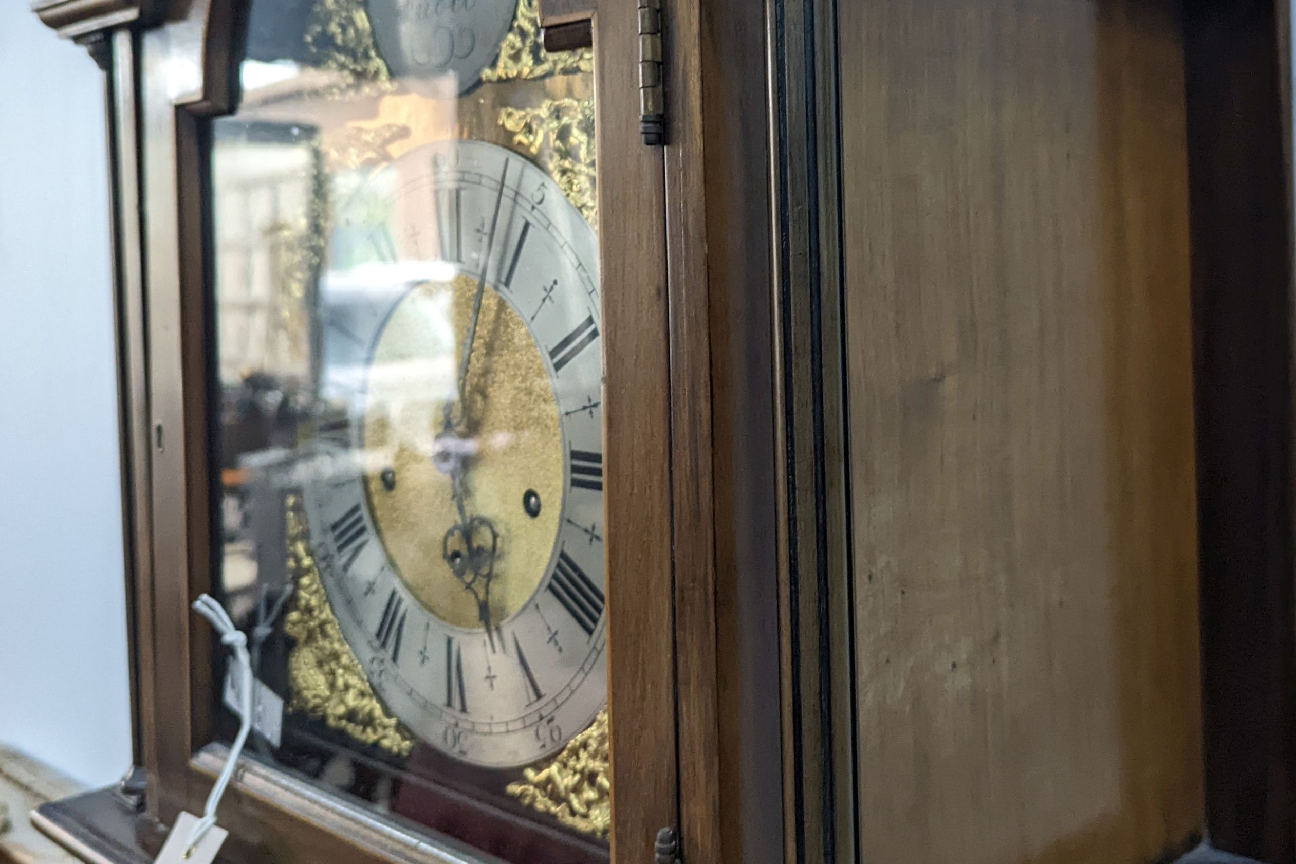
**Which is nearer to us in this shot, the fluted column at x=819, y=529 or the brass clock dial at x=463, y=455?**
The closer one is the fluted column.

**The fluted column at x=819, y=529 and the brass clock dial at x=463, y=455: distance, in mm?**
The distance is about 207 millimetres.

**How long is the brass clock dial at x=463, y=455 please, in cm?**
That's around 23.8 centimetres.

